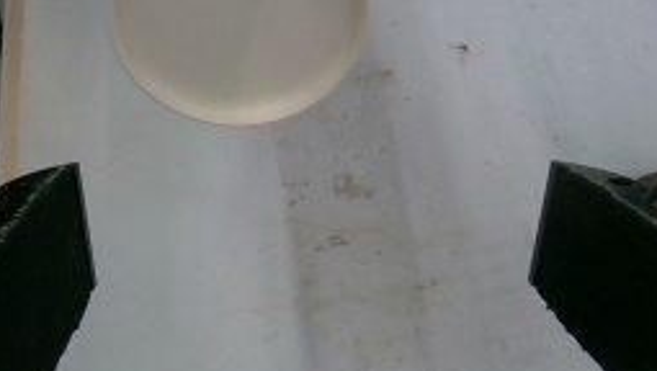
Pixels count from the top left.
Operator: i need the depth for pixel (114, 313)
Robot: 25.7 centimeters.
Operator: Which is nearer to us in this shot, pixel (163, 86) or pixel (550, 106)?
Robot: Pixel (163, 86).
Operator: Pixel (614, 155) is how far from the camera?
Robot: 32.5 centimeters.
Operator: Depth of pixel (465, 153) from the viewer?
Robot: 31.6 centimeters.
Operator: the depth at pixel (426, 359)?
Robot: 26.4 centimeters.
Operator: Distance of pixel (55, 76) from the lens?
Robot: 31.2 centimeters.
Operator: Next, the distance between pixel (550, 106) and pixel (465, 153).
Robot: 6.1 centimeters.
